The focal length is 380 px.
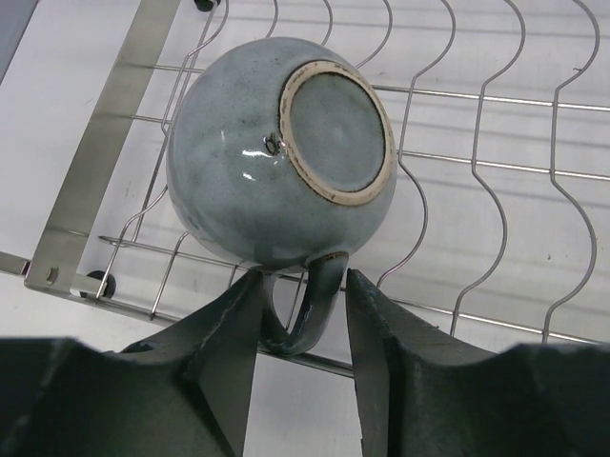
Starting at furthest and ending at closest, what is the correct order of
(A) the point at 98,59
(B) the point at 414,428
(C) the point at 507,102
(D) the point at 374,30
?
(A) the point at 98,59 → (D) the point at 374,30 → (C) the point at 507,102 → (B) the point at 414,428

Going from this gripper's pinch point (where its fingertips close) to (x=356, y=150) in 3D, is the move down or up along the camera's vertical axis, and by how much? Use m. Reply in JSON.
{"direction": "up", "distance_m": 0.046}

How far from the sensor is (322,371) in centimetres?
21.9

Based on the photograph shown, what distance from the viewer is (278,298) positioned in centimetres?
23.7

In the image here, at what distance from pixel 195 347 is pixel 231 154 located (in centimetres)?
6.1

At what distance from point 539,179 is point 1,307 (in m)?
0.383

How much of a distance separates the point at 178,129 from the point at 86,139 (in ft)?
0.441

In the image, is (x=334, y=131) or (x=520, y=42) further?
(x=520, y=42)

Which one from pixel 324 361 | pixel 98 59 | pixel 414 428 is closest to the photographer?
pixel 414 428

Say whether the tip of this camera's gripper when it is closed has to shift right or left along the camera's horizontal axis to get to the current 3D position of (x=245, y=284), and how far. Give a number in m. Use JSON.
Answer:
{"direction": "left", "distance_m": 0.020}

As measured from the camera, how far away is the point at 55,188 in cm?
29.7

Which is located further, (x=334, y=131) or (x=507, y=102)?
(x=507, y=102)

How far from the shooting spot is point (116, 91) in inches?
9.20

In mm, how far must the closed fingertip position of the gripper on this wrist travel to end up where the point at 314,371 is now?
95

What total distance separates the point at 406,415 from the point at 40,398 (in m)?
0.054

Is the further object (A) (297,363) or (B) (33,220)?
(B) (33,220)

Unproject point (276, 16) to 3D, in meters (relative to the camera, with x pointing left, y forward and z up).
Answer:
(0.024, 0.308, 0.179)

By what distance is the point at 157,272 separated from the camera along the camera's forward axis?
0.258 m

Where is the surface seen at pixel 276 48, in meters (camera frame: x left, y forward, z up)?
(0.009, 0.120, 0.060)

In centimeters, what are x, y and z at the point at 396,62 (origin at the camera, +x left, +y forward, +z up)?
(-6.8, 27.6, 12.7)

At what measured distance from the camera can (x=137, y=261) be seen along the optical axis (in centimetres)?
26.3

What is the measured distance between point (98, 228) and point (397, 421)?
0.273 m

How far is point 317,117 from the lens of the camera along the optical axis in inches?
4.70

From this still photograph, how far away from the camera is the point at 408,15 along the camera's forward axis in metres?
0.288

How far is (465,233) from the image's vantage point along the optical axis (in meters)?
0.230

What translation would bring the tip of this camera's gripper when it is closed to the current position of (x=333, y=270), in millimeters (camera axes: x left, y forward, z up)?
(-10, -17, 4)

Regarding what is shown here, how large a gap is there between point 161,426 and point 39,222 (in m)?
0.300
